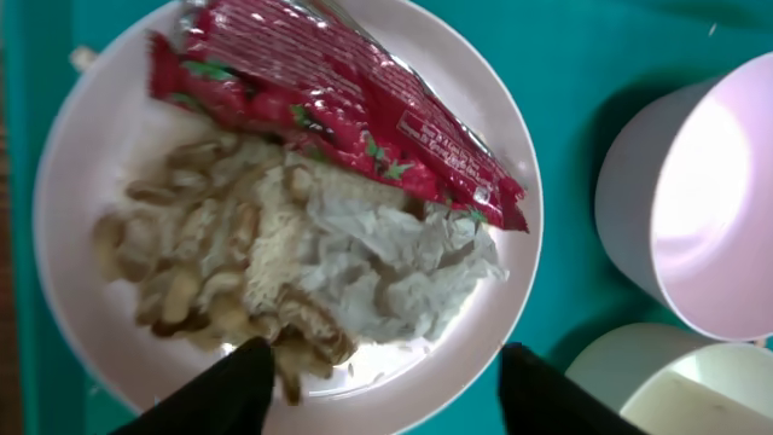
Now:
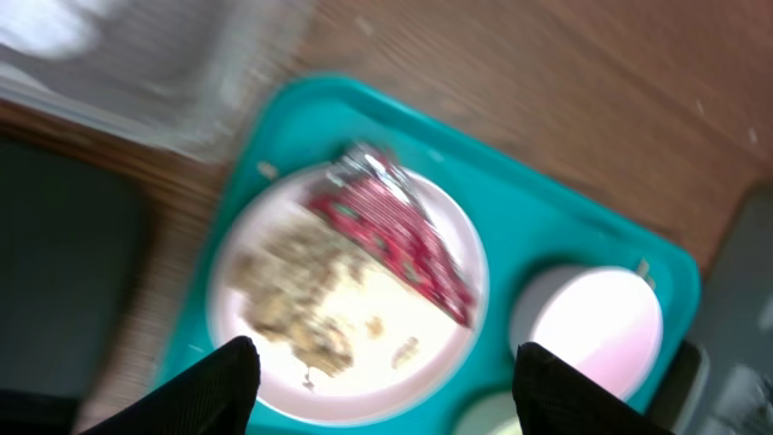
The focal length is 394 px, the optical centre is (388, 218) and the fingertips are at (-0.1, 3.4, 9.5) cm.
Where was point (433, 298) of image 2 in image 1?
[443, 199]
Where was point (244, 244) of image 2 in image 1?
[98, 200]
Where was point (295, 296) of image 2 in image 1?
[206, 263]
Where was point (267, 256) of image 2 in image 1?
[143, 210]
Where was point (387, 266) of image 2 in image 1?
[341, 165]
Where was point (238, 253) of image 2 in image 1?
[95, 217]
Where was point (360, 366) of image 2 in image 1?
[364, 345]
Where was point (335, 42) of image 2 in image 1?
out of view
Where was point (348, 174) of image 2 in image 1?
[197, 4]
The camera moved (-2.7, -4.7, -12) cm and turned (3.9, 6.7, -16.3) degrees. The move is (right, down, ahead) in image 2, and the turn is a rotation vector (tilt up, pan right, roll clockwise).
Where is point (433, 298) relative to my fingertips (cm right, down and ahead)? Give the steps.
In image 1: (443, 199)
Lens distortion: small
With the camera's turn undone = (443, 199) rotated by (-3.9, -6.7, 16.3) degrees = (396, 235)
Parallax in y = 235 - 298 = -63 px
Pixels from centre = 235 - 218 = 17 px
Depth = (focal length × move down - pixels from centre × move ahead) / parallax = (394 × (-4.7) - 17 × (-12)) / (-63) = (-1851.8 - (-204)) / (-63) = -1647.8 / (-63) = 26.2 cm
Right of the camera = (x - centre x) × depth / focal length = (433 - 388) × 26.2 / 394 = 3.0 cm
Down from the camera = (y - centre y) × depth / focal length = (298 - 218) × 26.2 / 394 = 5.3 cm
Offset = (right, down, depth) - fingertips = (3.0, 5.3, 26.2) - (-0.1, 3.4, 9.5) = (3.1, 1.9, 16.7) cm
Is that point where the fingertips would close? no
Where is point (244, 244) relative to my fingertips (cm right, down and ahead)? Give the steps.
In image 1: (98, 200)
Lens distortion: small
With the camera's turn undone = (98, 200) rotated by (-3.9, -6.7, 16.3) degrees = (39, 131)
Parallax in x = 39 - 244 = -205 px
Pixels from centre = 39 - 388 = -349 px
Depth = (focal length × move right - pixels from centre × move ahead) / parallax = (394 × (-2.7) - (-349) × (-12)) / (-205) = (-1063.8 - 4188) / (-205) = -5251.8 / (-205) = 25.6 cm
Right of the camera = (x - centre x) × depth / focal length = (244 - 388) × 25.6 / 394 = -9.4 cm
Down from the camera = (y - centre y) × depth / focal length = (244 - 218) × 25.6 / 394 = 1.7 cm
Offset = (right, down, depth) - fingertips = (-9.4, 1.7, 25.6) - (-0.1, 3.4, 9.5) = (-9.3, -1.7, 16.1) cm
Is that point where the fingertips would close? no
